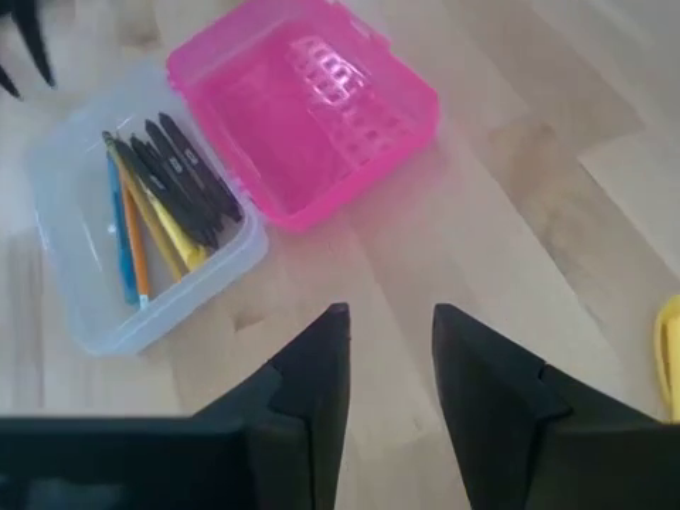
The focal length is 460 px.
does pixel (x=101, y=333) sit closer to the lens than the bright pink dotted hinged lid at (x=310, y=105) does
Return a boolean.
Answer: true
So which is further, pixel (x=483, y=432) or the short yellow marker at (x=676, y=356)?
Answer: the short yellow marker at (x=676, y=356)
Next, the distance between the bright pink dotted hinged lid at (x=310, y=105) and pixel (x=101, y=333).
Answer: ~0.217 m
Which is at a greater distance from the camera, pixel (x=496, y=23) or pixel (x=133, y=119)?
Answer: pixel (x=133, y=119)
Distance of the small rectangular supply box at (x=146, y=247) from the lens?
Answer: ~0.336 m
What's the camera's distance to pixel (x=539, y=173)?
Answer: ~0.275 m
